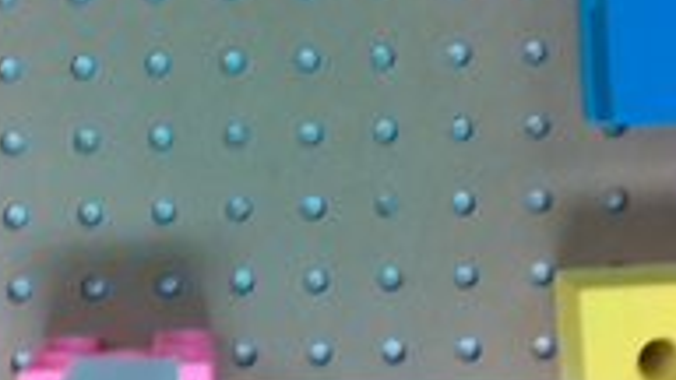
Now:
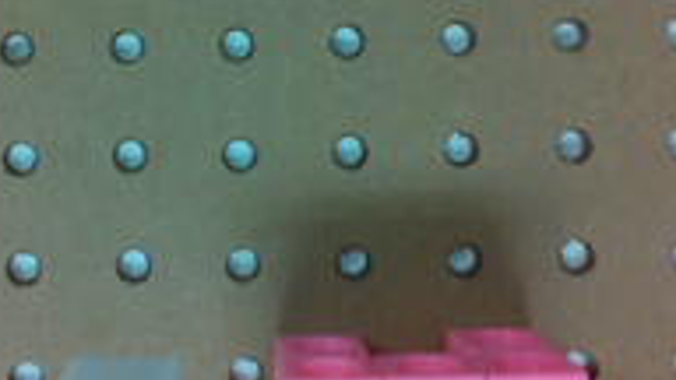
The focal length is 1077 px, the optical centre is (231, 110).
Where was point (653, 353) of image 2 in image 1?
[292, 344]
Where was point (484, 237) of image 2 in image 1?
[180, 269]
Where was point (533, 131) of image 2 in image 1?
[212, 199]
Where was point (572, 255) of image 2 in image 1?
[240, 280]
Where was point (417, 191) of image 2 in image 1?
[135, 240]
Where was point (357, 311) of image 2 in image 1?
[96, 320]
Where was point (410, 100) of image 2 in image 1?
[129, 179]
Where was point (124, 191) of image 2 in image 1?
out of view
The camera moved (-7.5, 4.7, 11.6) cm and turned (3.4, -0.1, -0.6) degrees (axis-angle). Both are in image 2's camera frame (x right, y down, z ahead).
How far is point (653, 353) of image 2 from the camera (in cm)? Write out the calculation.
Same point in image 1: (292, 344)
Lens distortion: small
Corrected for the turn = (292, 344) rotated by (-3.4, 0.1, 0.6) degrees = (292, 413)
Parallax in x = 292 − 653 = -361 px
Pixels from centre = 292 − 231 = 61 px
Depth = (focal length × move right − pixels from centre × move ahead) / parallax = (1077 × (-7.5) − 61 × 11.6) / (-361) = (-8077.5 − 707.6) / (-361) = -8785.1 / (-361) = 24.3 cm
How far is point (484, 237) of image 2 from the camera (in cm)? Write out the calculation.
Same point in image 1: (180, 269)
Lens distortion: small
Corrected for the turn = (180, 269) rotated by (-3.4, 0.1, 0.6) degrees = (179, 334)
Parallax in x = 179 − 484 = -305 px
Pixels from centre = 179 − 231 = -52 px
Depth = (focal length × move right − pixels from centre × move ahead) / parallax = (1077 × (-7.5) − (-52) × 11.6) / (-305) = (-8077.5 − (-603.2)) / (-305) = -7474.3 / (-305) = 24.5 cm
